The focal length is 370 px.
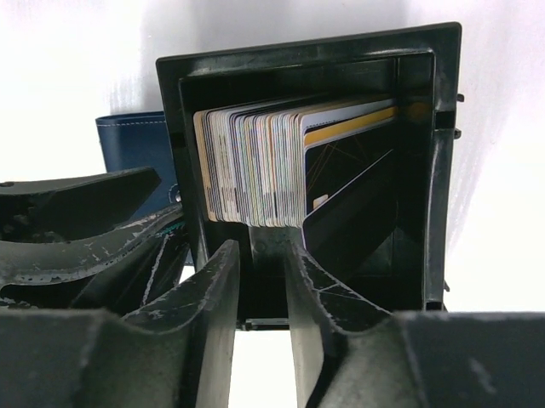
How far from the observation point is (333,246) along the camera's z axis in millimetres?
184

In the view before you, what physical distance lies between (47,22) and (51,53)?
0.019m

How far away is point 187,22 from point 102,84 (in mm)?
71

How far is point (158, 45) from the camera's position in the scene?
226 mm

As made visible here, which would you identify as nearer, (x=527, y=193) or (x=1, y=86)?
(x=527, y=193)

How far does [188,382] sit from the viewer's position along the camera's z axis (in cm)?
6.0

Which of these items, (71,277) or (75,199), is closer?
(71,277)

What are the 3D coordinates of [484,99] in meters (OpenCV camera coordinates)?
(0.121, -0.060, 0.212)

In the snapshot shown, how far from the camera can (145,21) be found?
22.2 cm

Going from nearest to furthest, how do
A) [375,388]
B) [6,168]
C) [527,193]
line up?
[375,388]
[527,193]
[6,168]

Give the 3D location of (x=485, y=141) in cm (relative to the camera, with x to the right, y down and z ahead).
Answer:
(12.7, -3.7, 22.0)

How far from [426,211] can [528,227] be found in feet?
0.399

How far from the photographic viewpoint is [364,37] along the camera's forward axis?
0.462 feet

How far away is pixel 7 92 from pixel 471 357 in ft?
1.021

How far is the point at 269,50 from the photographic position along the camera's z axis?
146mm

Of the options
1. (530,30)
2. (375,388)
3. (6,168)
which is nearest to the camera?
(375,388)

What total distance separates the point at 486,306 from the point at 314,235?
0.166 metres

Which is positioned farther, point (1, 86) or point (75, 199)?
point (1, 86)

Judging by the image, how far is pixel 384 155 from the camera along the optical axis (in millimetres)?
196

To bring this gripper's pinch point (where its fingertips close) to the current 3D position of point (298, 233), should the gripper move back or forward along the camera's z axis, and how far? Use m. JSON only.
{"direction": "forward", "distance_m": 0.029}

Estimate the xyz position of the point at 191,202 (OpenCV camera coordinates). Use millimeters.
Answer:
(-39, -1, 176)

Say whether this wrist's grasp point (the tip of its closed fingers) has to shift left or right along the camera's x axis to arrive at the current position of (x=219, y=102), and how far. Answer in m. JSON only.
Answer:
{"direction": "left", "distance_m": 0.021}

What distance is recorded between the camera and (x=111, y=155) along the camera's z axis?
23.8 cm

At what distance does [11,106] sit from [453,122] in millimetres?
280

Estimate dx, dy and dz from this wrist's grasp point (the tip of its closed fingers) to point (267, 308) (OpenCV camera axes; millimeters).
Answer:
(2, 52, 96)

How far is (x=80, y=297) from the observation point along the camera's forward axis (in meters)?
0.130

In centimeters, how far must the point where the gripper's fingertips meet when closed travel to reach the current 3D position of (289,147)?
4.6
